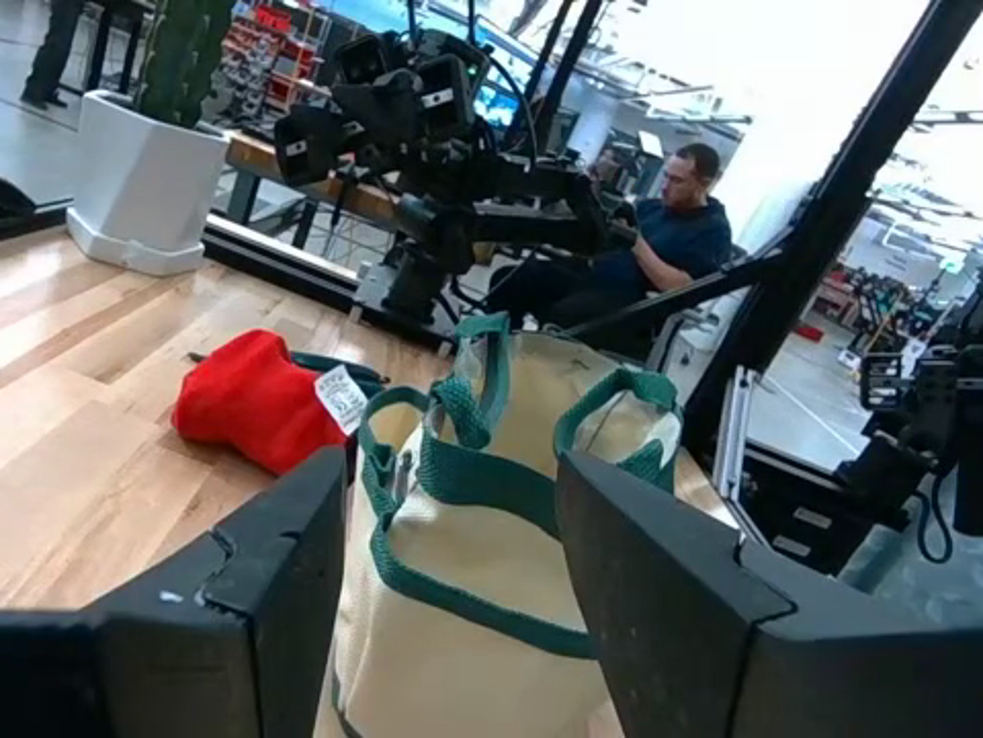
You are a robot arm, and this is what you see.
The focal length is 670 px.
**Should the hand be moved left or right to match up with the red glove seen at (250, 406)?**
Left.

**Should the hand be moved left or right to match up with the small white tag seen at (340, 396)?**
Left.

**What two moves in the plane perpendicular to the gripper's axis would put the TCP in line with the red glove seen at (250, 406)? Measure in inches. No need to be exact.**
Left 4in and down 4in.

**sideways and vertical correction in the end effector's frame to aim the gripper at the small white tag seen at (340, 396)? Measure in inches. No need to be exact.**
Left 2in and down 4in.

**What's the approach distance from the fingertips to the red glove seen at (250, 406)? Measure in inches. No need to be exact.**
11in.

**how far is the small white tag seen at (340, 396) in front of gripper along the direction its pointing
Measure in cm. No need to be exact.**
27cm.

